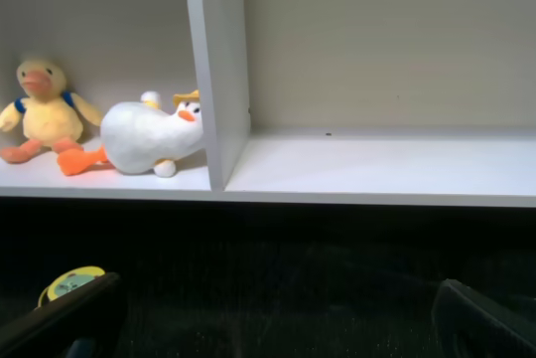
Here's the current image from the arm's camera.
Q1. Moving the yellow duck only sideways to close the gap with the white goose, does it go right or left?
A1. Right.

Q2. If every pixel's x were replaced by width minus x, which side would the yellow duck land on, left or right?
A2. Right.

Q3. If someone wants the gripper to touch the white goose, which way, left or right, should they move it in the camera's view?
A3. Left.

